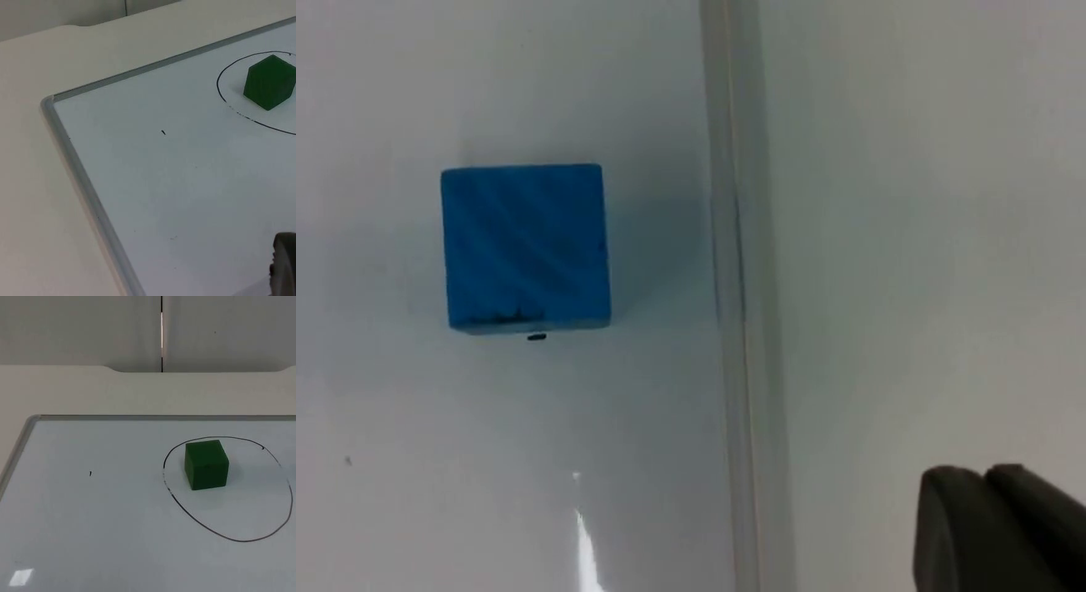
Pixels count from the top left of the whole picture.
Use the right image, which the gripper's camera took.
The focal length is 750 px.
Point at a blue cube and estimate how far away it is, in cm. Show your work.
Pixel: (527, 247)
Edge pixels: (444, 253), (608, 245)
Size in pixels = √((608 − 444)² + (253 − 245)²) = 164 px
Actual size ≈ 4.9 cm
Distance = focal length × actual size ÷ size in pixels = 750 × 4.9 ÷ 164 = 22.4 cm
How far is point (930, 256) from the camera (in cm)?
30.0
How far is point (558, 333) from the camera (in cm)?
28.0
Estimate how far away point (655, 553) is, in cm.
27.6
